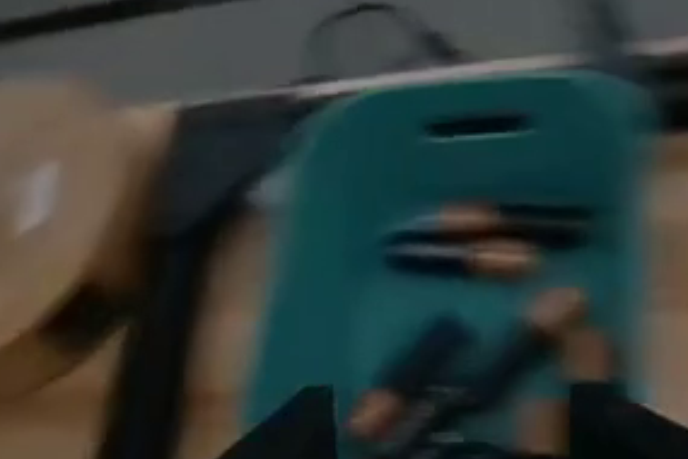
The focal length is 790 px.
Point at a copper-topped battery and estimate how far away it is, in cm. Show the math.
Pixel: (546, 225)
Opposite edges: (409, 221), (588, 227)
Size in the image = sqrt((588 - 409)^2 + (227 - 221)^2) = 179 px
Actual size ≈ 6.0 cm
Depth = focal length * actual size / size in the image = 790 * 6.0 / 179 = 26.5 cm
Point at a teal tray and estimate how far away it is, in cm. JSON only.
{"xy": [380, 170], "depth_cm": 25.7}
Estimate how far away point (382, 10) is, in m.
1.49
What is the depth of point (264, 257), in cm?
29.8
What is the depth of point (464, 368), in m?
0.25
